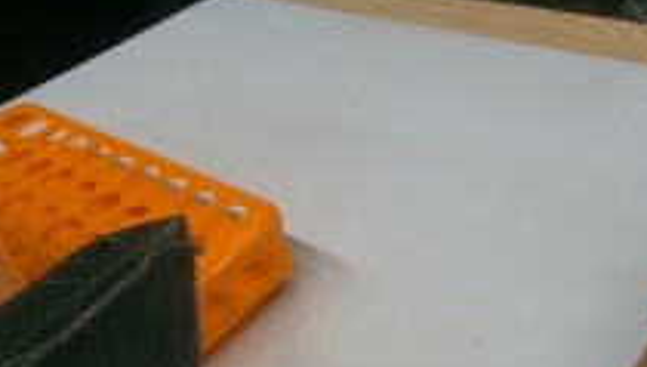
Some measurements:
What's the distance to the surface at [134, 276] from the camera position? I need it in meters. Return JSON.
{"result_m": 0.077}

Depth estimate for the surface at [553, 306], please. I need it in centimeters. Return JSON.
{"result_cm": 27.7}

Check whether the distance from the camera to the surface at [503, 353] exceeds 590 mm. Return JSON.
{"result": false}

